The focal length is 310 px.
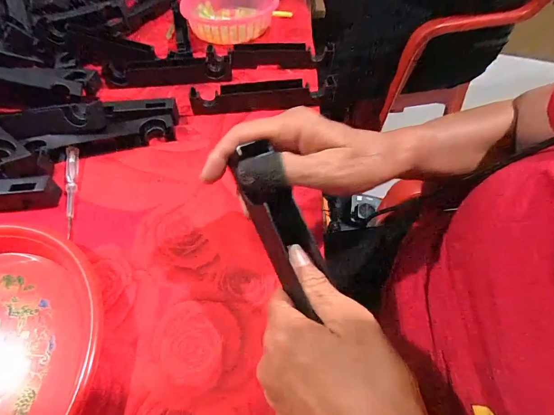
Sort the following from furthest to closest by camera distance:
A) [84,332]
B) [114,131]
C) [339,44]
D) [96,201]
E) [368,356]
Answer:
[339,44] → [114,131] → [96,201] → [84,332] → [368,356]

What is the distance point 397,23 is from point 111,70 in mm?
546

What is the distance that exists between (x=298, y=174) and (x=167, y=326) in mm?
173

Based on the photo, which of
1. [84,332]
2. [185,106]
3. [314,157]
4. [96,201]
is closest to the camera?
[314,157]

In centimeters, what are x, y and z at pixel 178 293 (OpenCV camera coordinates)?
(-9.1, 7.8, 27.6)

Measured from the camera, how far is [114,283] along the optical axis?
0.908ft

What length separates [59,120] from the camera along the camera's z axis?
0.355 meters

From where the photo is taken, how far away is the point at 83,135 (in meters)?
0.364

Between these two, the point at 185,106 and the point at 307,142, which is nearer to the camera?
the point at 307,142

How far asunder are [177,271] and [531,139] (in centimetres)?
34.6

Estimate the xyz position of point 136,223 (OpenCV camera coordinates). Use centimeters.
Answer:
(-15.4, 1.7, 32.3)

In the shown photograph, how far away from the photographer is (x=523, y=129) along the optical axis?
1.027 feet

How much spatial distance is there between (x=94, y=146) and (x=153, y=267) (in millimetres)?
192

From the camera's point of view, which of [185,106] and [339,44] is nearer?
[185,106]

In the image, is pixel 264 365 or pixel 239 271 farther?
pixel 239 271

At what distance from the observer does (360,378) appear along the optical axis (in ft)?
0.530

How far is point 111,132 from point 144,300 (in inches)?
9.07

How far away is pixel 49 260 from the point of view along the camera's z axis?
0.288 meters

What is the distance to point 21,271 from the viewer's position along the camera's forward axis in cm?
28.2

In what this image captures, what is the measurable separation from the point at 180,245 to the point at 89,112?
226 mm

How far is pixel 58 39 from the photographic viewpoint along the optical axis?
0.433 meters

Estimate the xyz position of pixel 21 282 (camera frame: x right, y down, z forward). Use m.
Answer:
(-0.246, 0.073, 0.275)

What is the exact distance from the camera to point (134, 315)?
261 millimetres
